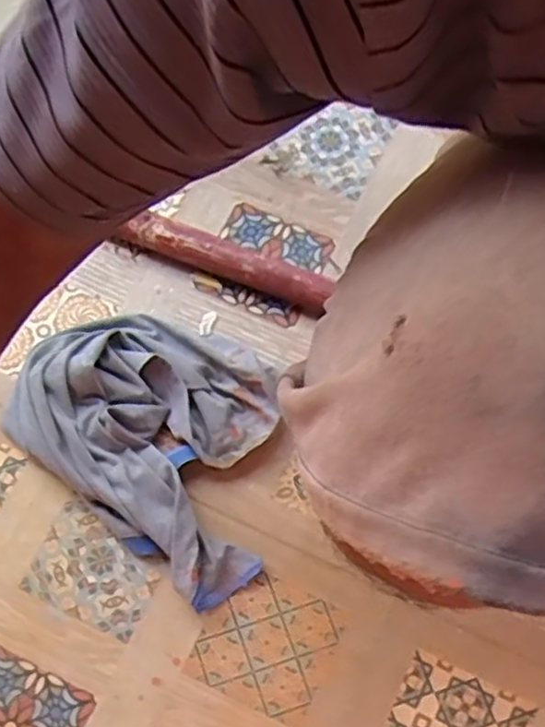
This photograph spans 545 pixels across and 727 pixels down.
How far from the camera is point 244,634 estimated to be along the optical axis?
572mm

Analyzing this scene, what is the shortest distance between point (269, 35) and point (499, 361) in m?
0.13

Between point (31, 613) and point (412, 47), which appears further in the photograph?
point (31, 613)

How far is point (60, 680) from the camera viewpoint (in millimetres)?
540

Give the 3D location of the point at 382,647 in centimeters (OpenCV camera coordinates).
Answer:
(9.5, 24.6, 57.6)

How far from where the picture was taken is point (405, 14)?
236 mm

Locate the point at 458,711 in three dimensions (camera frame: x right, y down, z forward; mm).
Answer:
(158, 294, 559)

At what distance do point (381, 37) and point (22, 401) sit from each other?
0.47 meters

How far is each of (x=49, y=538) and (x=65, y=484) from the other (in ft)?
0.17

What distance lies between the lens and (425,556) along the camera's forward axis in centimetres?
20.4

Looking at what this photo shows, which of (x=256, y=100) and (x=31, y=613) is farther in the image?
(x=31, y=613)

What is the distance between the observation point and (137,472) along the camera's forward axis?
596 mm

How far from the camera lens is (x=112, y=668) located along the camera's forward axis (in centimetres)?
54.8

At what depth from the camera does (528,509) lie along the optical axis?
19.9 centimetres

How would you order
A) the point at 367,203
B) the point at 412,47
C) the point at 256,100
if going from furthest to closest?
the point at 367,203, the point at 256,100, the point at 412,47

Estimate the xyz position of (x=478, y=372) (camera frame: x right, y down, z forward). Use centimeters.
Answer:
(5.7, 0.5, 20.6)

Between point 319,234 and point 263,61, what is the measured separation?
1.615ft

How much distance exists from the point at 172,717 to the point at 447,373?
458 mm

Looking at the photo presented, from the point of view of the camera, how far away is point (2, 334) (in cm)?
39.4

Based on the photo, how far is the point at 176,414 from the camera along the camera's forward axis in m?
0.62

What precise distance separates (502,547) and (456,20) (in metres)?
0.17

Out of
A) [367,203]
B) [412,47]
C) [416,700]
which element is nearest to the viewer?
[412,47]
